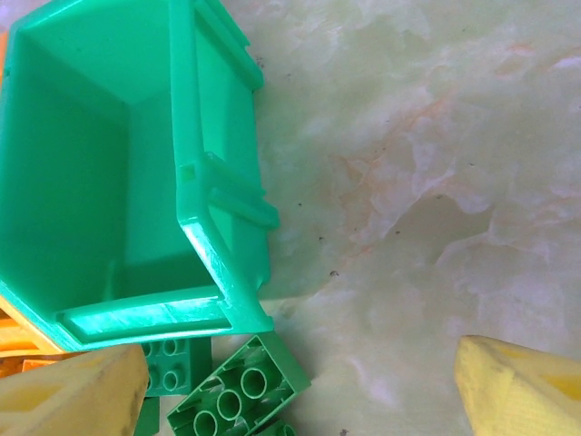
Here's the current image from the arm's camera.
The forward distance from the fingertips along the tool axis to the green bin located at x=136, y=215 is 14 centimetres.
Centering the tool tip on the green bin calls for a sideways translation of 11 centimetres to the left.
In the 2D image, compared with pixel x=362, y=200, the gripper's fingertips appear lower.
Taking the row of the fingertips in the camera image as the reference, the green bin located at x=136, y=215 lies above it.
